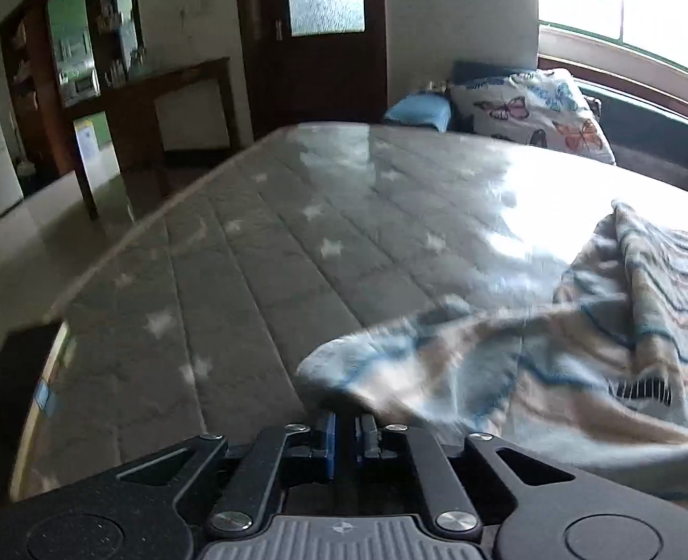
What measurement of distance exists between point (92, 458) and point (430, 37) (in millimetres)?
2086

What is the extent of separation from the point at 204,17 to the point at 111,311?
95.72 inches

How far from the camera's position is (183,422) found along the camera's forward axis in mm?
192

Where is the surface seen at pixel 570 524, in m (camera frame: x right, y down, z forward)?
(0.041, 0.043, 0.050)

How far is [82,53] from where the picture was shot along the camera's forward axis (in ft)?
10.103

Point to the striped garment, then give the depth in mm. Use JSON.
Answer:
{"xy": [626, 336], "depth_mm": 203}

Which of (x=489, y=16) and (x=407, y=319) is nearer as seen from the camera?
(x=407, y=319)

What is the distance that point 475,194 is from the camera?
406mm

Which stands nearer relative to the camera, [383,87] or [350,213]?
[350,213]

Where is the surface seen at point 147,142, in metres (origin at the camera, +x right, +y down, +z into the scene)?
(-1.452, -1.058, 2.472)

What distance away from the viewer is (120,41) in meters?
2.322

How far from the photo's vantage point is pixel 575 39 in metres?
1.741

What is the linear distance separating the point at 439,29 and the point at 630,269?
1.887m

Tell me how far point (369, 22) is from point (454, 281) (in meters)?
1.977

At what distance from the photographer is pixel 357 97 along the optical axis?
209.2 centimetres

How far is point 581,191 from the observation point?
42.4cm

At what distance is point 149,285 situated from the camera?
29.8 cm

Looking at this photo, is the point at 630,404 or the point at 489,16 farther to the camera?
the point at 489,16
